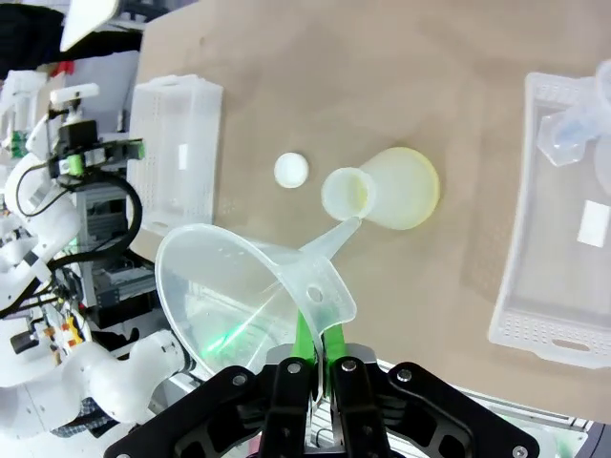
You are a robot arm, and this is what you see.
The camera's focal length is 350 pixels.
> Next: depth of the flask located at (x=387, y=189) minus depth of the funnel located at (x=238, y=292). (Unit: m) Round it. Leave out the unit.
0.13
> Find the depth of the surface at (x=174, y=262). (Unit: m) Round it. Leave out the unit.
0.16
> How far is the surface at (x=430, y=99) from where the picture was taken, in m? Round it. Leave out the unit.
0.40
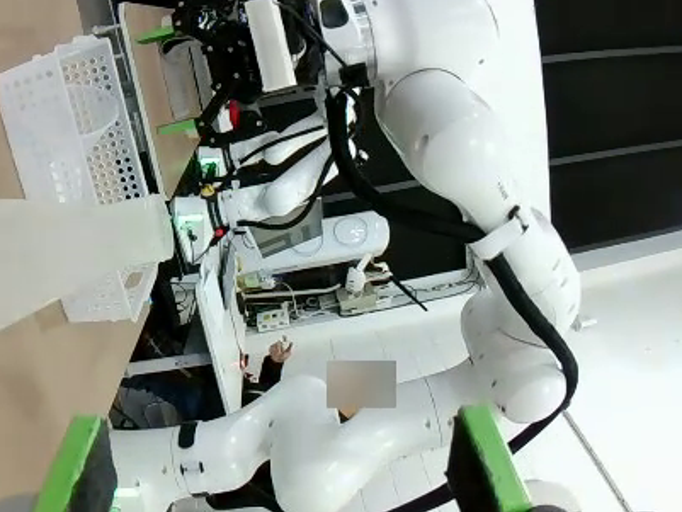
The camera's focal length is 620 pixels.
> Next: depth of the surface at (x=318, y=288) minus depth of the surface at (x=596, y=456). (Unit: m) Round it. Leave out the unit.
1.80
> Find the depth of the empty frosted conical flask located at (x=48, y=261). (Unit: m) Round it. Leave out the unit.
0.38
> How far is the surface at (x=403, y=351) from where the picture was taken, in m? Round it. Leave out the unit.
4.56
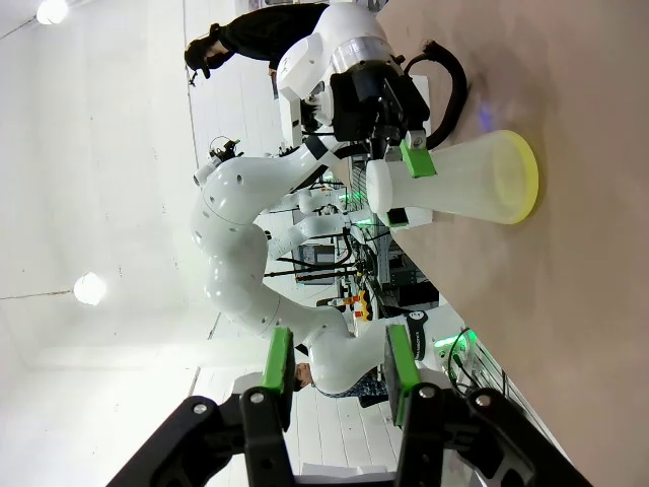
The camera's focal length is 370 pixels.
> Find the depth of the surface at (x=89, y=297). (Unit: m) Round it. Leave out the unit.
2.93
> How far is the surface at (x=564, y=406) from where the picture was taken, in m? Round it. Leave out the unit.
0.30
